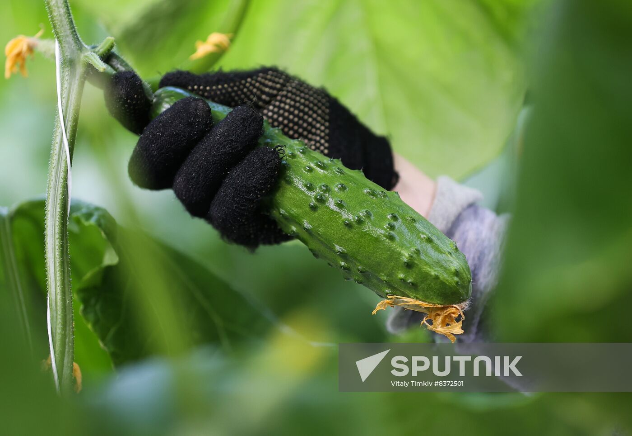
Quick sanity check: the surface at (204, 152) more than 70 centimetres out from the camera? no
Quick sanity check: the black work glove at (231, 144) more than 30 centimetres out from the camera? yes
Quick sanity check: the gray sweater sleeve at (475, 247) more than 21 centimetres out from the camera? yes
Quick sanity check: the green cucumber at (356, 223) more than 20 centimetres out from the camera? yes
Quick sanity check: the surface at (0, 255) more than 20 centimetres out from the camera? yes
